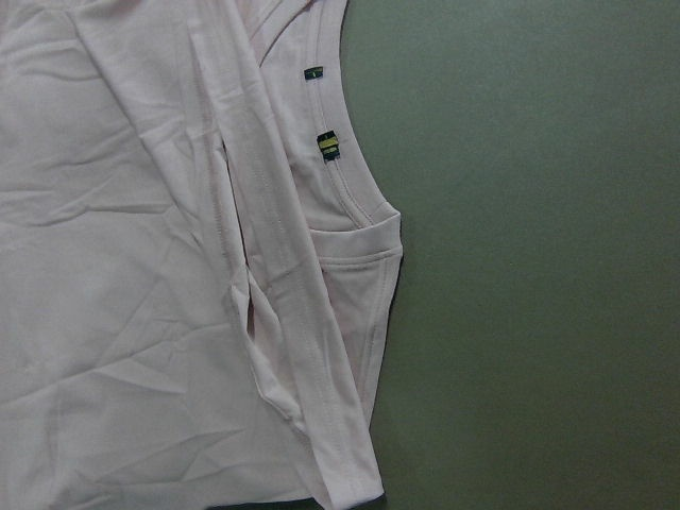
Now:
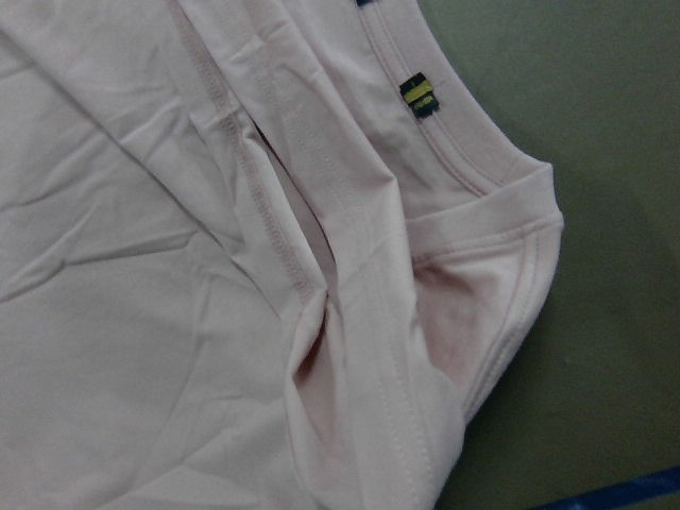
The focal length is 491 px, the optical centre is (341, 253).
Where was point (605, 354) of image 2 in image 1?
out of view
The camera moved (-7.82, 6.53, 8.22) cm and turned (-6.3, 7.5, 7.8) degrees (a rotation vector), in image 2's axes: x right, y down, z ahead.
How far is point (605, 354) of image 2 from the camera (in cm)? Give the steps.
Match in image 1: out of view, so can't triangulate
Depth by eye ≈ 20.2 cm
